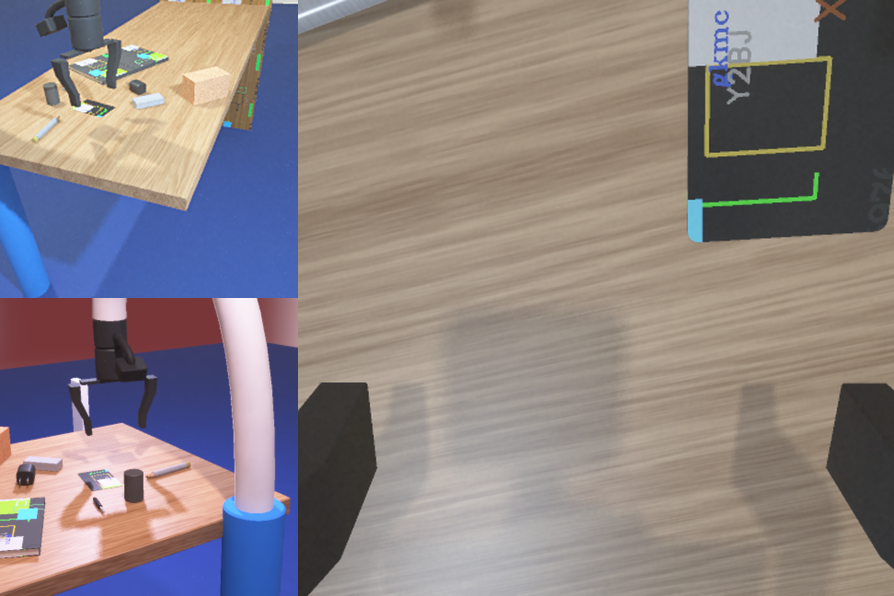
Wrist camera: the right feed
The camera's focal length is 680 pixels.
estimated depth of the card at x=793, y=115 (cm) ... 17.4
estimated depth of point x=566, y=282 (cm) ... 19.1
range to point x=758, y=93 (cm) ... 17.2
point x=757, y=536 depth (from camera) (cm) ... 22.9
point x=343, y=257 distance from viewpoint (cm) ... 18.6
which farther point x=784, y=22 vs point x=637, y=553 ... point x=637, y=553
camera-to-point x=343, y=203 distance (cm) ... 18.0
